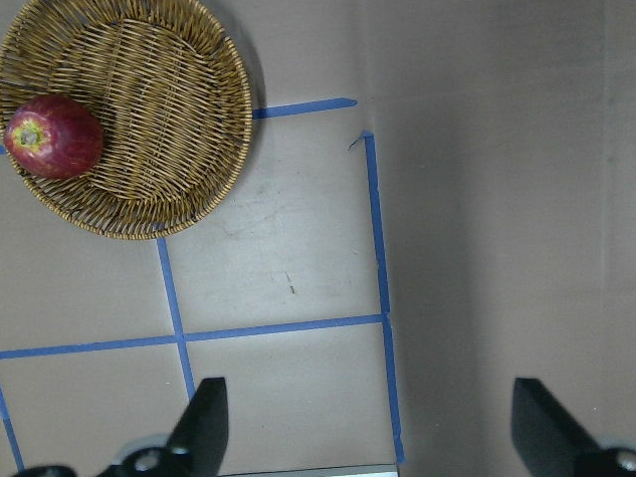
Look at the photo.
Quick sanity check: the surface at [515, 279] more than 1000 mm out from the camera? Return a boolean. false
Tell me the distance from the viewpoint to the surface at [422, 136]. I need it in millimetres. 478 mm
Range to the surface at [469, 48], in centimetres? 45.5 cm
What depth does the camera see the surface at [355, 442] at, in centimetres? 56.7 cm
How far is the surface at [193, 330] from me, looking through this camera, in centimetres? 54.1 cm
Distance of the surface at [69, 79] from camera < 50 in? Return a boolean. true
